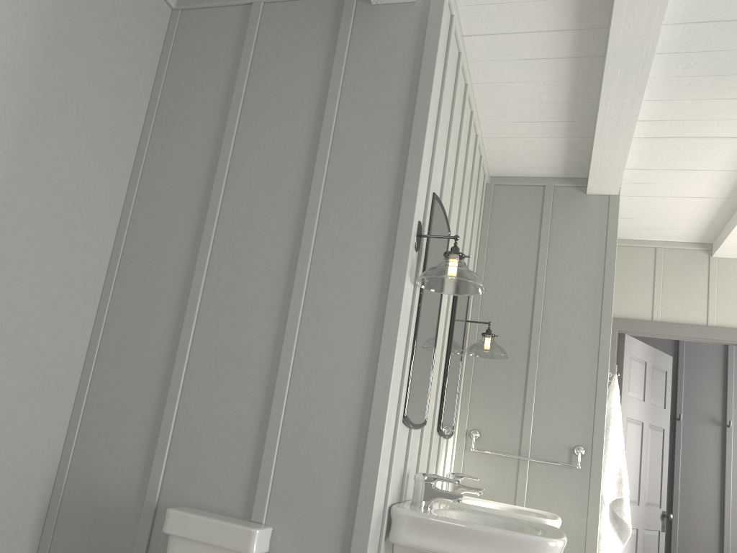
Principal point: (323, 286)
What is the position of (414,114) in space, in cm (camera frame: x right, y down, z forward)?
(32, -60, 222)

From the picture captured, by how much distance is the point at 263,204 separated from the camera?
2.34m

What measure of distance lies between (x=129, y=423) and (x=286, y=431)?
1.98 feet

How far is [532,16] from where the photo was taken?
247 centimetres

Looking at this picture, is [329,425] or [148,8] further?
[148,8]

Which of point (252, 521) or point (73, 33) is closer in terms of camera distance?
point (252, 521)

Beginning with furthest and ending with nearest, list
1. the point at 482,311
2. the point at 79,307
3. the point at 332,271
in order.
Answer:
1. the point at 482,311
2. the point at 79,307
3. the point at 332,271

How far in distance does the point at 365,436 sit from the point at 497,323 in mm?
1935

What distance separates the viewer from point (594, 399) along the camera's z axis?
3425mm

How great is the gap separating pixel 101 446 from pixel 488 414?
216 cm

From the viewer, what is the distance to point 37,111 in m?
2.09

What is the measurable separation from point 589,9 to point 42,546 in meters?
2.80

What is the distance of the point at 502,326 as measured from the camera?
3680 mm

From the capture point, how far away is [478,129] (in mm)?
3313

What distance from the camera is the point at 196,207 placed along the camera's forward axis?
2428 millimetres

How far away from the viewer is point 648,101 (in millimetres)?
2898

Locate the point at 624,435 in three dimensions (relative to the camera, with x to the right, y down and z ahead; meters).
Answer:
(2.04, 1.02, 4.33)

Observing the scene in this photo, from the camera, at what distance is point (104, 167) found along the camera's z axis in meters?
2.41

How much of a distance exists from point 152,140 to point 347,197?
0.90 m

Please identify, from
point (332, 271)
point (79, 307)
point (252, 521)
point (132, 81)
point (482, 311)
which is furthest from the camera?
point (482, 311)

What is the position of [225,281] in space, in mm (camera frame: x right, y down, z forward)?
(-355, -17, 2299)

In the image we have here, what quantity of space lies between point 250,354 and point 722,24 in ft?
6.91

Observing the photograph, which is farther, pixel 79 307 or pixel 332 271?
pixel 79 307
